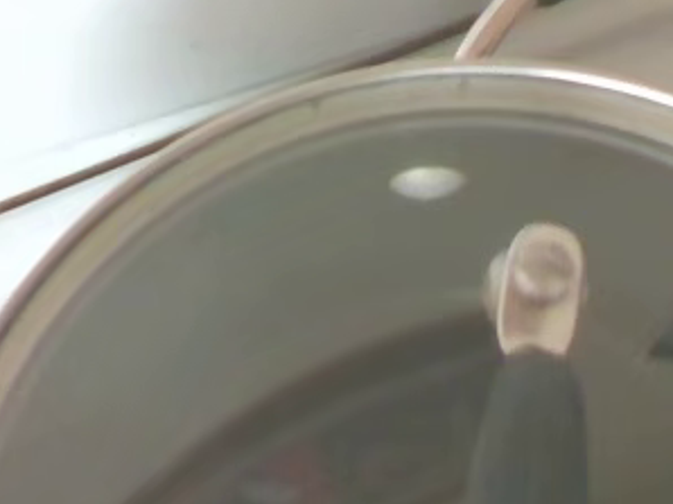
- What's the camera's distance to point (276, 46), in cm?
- Close to 33.5 cm.
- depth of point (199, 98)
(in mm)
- It's 342 mm away.
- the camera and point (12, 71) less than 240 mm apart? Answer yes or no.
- No.
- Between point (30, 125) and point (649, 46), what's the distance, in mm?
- Close to 155 mm.
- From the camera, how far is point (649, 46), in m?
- That's 0.342 m.
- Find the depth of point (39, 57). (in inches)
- Its depth is about 12.1 in.
